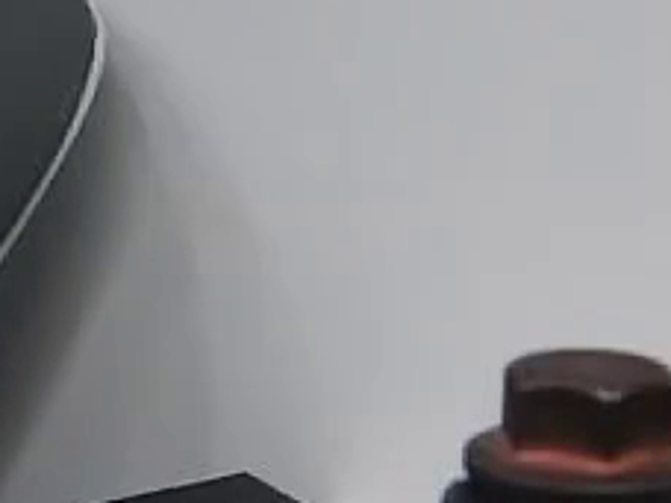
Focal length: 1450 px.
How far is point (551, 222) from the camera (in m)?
0.741
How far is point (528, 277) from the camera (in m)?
0.750
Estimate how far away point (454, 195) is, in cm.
77.1
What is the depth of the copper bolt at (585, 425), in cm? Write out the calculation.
Physical size: about 1.2 cm
Endpoints: (585, 351), (585, 495)
Size in the image = 495 - 351 = 144 px
Depth = focal length * physical size / size in the image = 1450 * 1.2 / 144 = 12.1 cm
